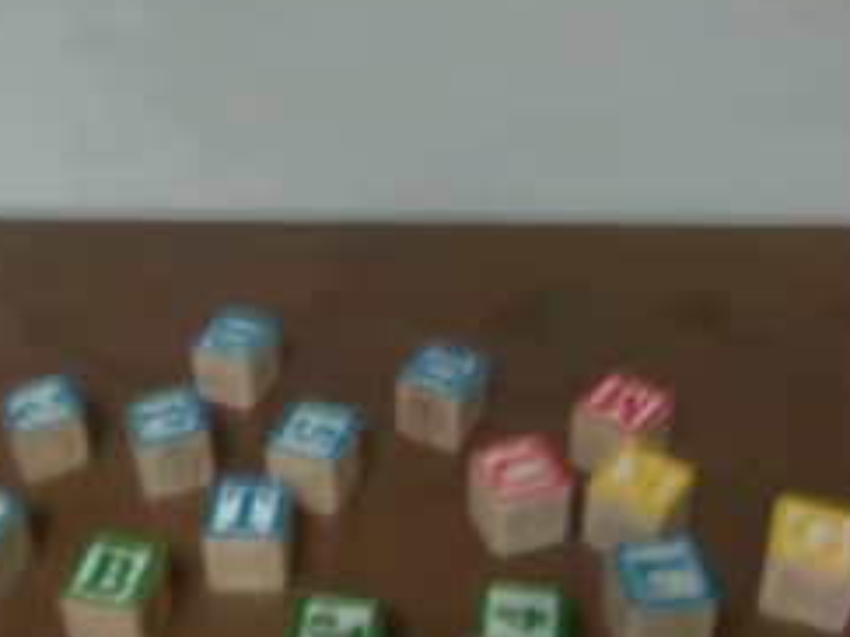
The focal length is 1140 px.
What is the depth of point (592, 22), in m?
0.57
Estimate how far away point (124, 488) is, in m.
0.49
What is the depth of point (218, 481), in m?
0.45
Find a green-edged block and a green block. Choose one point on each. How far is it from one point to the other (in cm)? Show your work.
Green-edged block: pixel (334, 621), depth ≈ 38.7 cm
Green block: pixel (117, 568), depth ≈ 41.5 cm
Offset across the image ≈ 7.8 cm
Depth offset = 41.5 - 38.7 = 2.8 cm
Straight-line distance = sqrt(offset across the image^2 + depth offset^2) = sqrt(7.8^2 + 2.8^2) = 8.3 cm
